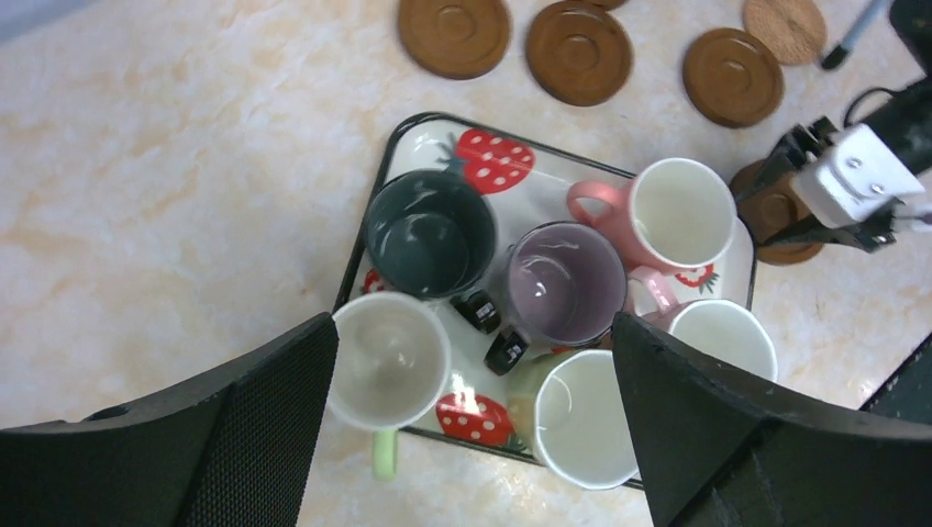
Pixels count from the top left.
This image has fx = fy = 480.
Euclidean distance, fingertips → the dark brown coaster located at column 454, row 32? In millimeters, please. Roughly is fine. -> ~385 millimetres.
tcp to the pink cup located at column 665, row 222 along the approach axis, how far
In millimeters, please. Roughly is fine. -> ~186 millimetres.
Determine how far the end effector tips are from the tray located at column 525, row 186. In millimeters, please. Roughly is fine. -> ~306 millimetres.
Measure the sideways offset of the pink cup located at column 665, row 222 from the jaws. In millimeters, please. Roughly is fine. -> Right: 152 millimetres.
